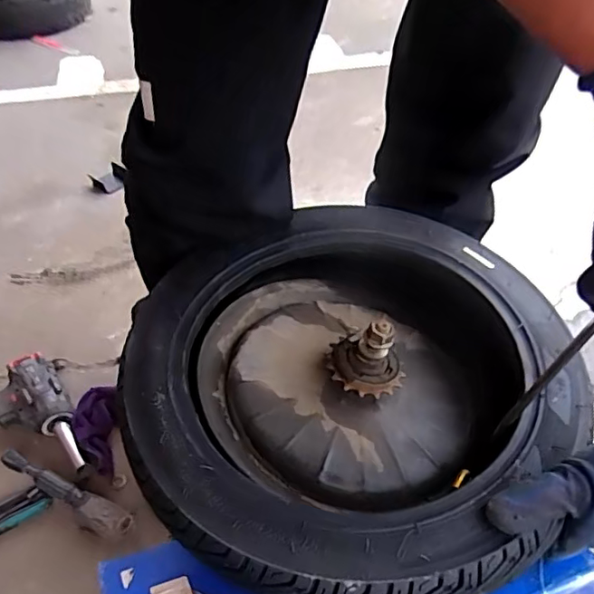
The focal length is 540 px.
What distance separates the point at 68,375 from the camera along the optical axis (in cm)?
80.4

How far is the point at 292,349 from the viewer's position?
1.492 feet

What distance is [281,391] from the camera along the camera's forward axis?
1.382ft

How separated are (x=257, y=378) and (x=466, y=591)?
21.5 centimetres

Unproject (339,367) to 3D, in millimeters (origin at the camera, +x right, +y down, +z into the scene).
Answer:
(31, 60, 421)

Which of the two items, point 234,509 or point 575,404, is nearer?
point 234,509

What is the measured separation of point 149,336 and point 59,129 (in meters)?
1.000

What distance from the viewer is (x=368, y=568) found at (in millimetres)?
297

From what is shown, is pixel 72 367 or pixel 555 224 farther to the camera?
pixel 555 224

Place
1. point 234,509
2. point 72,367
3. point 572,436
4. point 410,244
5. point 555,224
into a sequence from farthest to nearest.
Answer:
point 555,224 → point 72,367 → point 410,244 → point 572,436 → point 234,509

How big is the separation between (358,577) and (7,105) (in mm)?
1359

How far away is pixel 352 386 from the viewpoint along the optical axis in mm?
409

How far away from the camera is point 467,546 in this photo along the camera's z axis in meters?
0.310

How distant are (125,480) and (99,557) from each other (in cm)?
11.1

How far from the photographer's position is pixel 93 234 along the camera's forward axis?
41.16 inches

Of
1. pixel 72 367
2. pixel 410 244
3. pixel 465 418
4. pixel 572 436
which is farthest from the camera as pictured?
pixel 72 367

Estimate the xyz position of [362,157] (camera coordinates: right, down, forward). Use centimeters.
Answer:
(14.0, -28.3, 133.0)

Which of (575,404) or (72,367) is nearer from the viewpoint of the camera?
(575,404)

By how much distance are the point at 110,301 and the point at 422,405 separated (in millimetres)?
637

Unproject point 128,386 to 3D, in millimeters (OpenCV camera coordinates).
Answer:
(-124, 69, 387)

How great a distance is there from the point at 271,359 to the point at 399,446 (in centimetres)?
12.4

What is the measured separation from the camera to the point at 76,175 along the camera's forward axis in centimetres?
115.0

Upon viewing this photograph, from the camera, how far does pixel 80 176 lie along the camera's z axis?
1.146m
